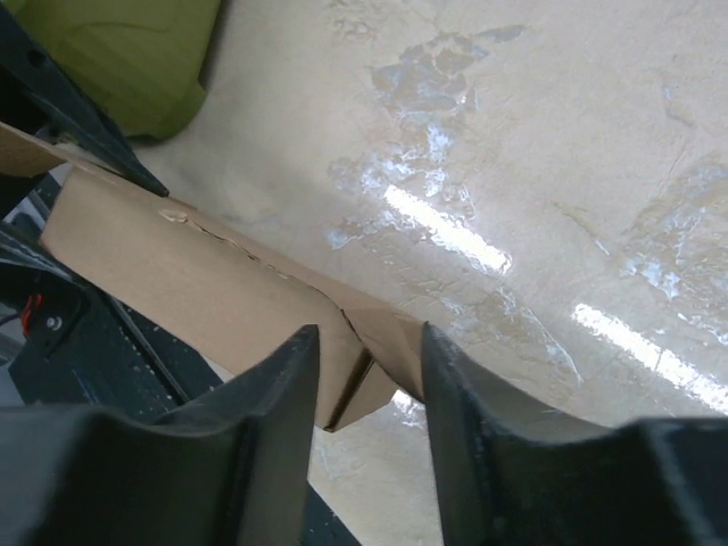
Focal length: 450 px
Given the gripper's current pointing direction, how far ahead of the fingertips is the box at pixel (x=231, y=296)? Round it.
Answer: 3 cm
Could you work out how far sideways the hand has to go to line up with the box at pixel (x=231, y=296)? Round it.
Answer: left 6 cm
